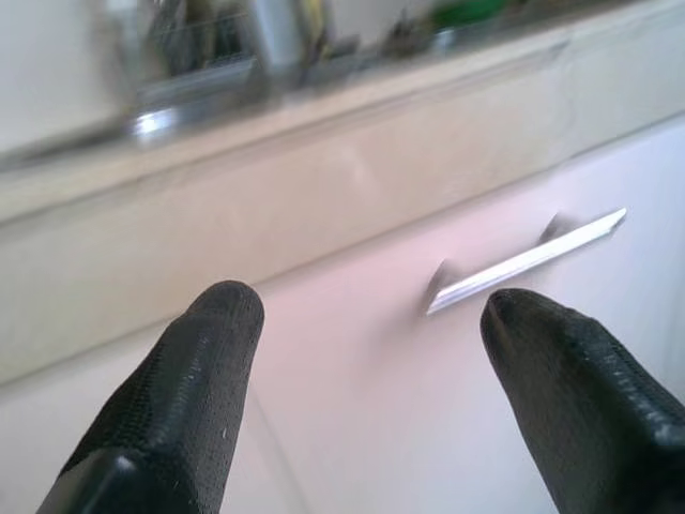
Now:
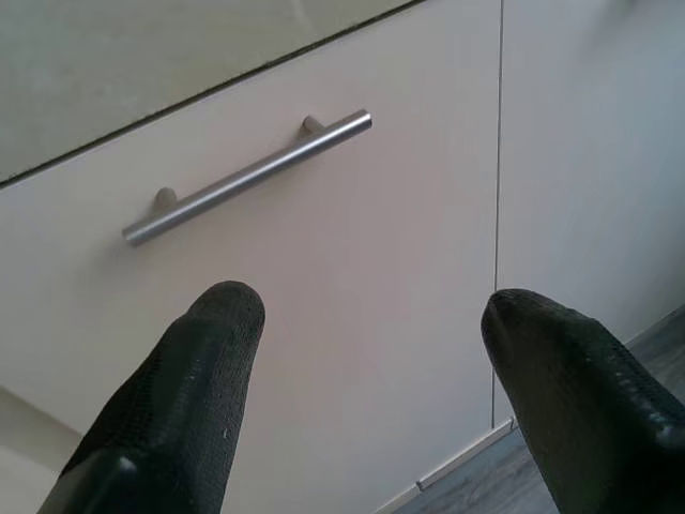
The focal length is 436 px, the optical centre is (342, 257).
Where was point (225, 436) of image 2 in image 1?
on the gripper
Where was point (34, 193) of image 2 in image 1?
out of view
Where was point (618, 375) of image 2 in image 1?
on the gripper
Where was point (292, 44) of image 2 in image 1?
out of view
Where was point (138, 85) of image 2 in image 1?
out of view
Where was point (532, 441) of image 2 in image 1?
on the gripper
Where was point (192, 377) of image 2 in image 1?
on the gripper
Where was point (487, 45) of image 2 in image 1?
hidden
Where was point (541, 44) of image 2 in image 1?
hidden
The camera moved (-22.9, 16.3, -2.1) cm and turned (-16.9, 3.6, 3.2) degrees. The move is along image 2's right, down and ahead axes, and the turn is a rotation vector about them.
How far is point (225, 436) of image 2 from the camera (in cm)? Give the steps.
In image 1: it moves with the camera, so can't triangulate
Estimated depth ~ 7.3 cm
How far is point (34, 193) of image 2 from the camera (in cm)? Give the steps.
In image 1: out of view, so can't triangulate
Estimated depth ~ 20.0 cm
